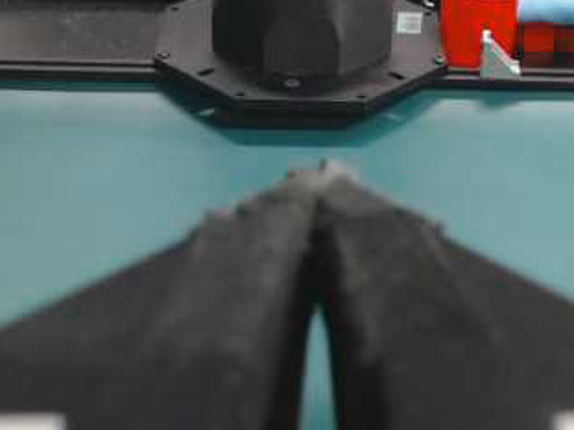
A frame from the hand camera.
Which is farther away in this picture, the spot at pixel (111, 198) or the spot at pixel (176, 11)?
spot at pixel (176, 11)
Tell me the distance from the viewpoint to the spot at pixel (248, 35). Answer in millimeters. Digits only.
776
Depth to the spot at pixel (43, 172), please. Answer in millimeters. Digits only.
730
